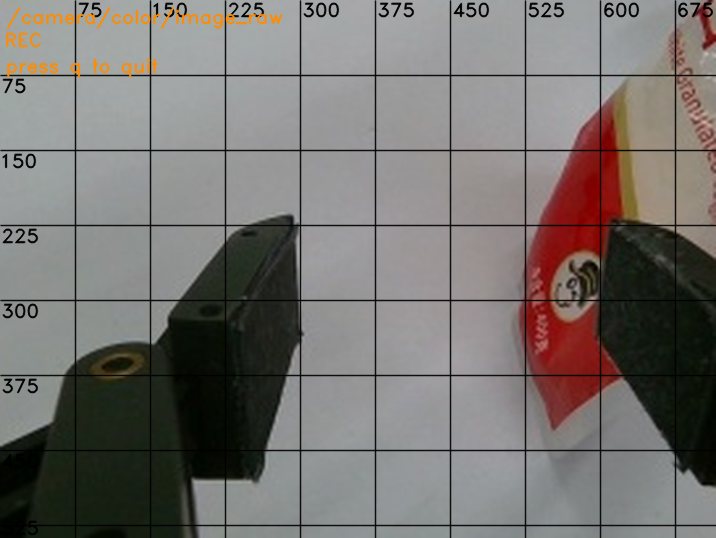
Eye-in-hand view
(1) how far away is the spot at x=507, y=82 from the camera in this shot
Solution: Its depth is about 27.5 cm.
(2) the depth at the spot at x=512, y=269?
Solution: Somewhere near 21.7 cm.
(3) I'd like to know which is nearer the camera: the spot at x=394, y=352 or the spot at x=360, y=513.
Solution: That's the spot at x=360, y=513.
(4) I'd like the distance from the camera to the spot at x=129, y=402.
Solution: The depth is 6.8 cm.
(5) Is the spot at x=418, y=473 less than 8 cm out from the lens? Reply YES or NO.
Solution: NO
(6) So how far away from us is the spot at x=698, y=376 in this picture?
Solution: Maybe 7.4 cm.
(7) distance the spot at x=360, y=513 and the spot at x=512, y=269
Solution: That's roughly 10.5 cm.
